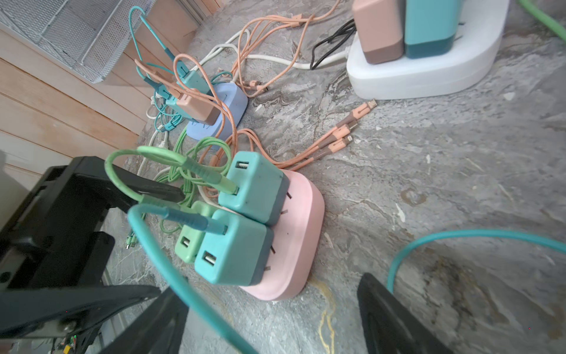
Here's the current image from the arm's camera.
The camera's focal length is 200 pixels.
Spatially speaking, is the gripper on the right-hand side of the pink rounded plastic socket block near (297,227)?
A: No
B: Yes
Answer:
A
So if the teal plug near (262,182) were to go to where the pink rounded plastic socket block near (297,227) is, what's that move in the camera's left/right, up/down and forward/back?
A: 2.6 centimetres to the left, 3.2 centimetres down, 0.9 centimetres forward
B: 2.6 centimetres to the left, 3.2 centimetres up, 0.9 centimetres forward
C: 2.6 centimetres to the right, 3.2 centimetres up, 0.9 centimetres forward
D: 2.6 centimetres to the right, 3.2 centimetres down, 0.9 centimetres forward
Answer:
D
